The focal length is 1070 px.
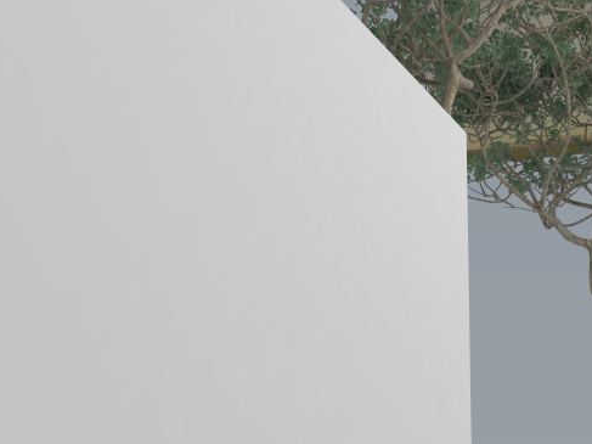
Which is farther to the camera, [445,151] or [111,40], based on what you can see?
[445,151]

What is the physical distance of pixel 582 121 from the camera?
19.3 m

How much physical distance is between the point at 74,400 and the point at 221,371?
67 cm

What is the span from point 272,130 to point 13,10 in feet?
4.04

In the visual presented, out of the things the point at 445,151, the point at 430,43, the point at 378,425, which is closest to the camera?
the point at 378,425

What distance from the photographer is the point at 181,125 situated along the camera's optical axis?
2526 millimetres

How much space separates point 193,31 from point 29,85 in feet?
2.40

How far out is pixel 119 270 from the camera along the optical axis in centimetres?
221

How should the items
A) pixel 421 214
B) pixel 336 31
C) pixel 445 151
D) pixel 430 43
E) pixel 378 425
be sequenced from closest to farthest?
1. pixel 336 31
2. pixel 378 425
3. pixel 421 214
4. pixel 445 151
5. pixel 430 43

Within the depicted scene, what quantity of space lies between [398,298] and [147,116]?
2144 mm

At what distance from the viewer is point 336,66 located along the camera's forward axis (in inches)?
145

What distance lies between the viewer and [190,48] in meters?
2.59

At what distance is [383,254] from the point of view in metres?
4.13

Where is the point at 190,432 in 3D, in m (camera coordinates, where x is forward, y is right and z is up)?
(2.47, -0.24, -0.49)

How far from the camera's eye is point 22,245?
74.8 inches

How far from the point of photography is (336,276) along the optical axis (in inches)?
140

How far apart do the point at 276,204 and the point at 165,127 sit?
69 centimetres

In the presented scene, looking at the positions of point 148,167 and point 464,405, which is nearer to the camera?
point 148,167

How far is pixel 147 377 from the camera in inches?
90.3

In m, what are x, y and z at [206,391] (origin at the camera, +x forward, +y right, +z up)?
(2.56, -0.21, -0.40)

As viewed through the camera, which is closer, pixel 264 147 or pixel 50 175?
pixel 50 175

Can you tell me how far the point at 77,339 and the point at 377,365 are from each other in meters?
2.09

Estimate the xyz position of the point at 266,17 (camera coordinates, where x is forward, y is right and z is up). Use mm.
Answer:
(3082, -79, 569)
